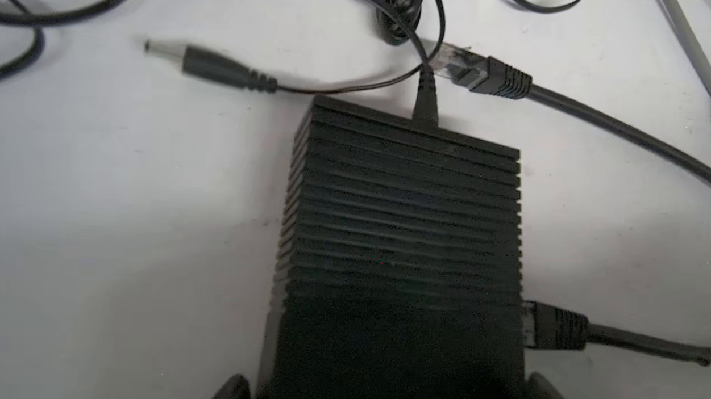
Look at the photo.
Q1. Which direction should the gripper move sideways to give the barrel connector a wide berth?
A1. right

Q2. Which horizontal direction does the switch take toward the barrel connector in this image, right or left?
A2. left

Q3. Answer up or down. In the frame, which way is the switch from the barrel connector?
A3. down

